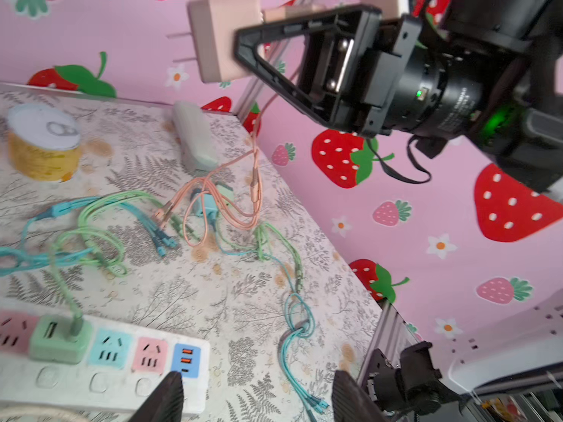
gripper aperture needed for the blue USB block @ (187,360) in centimetres? Format: JSON
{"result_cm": 3}

How far does the blue USB block @ (187,360) sit from the green adapter @ (62,340) in centimetres? Format: JSON
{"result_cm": 14}

Does the blue USB block @ (187,360) or the green adapter @ (62,340) sit farther from the camera? Format: JSON
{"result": "blue USB block"}

